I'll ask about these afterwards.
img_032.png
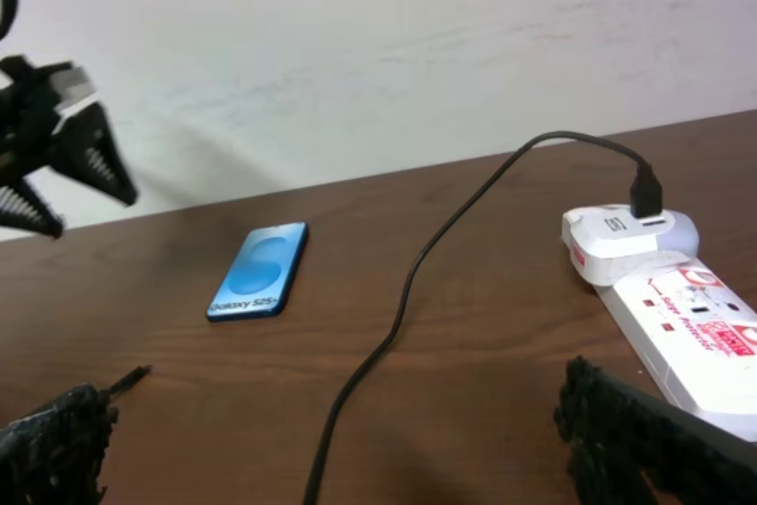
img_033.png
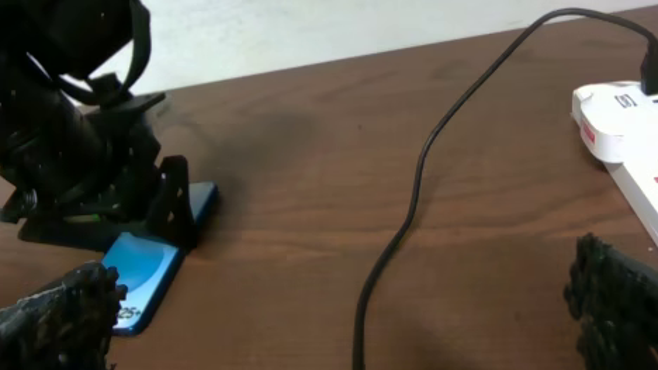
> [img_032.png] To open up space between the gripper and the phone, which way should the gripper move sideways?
right
